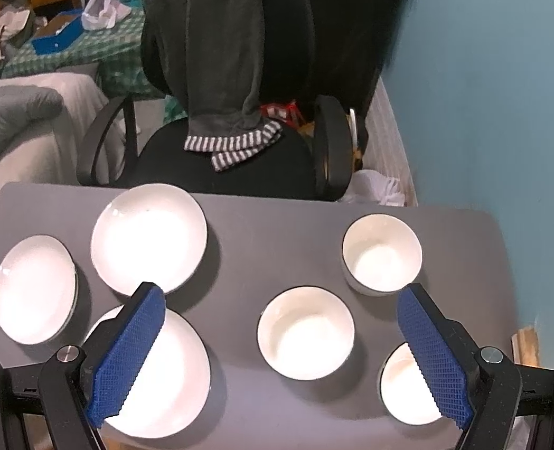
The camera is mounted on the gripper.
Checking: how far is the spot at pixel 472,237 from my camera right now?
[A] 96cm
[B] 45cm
B
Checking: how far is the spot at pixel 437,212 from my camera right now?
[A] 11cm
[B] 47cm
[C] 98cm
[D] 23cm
B
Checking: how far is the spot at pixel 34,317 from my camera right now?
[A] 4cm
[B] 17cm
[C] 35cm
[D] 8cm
C
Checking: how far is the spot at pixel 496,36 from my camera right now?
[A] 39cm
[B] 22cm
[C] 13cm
A
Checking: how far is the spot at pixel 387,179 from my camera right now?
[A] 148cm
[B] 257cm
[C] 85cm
C
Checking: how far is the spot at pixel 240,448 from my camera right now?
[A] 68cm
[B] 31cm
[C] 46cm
B
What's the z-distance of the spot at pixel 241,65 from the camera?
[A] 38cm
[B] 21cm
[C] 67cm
C
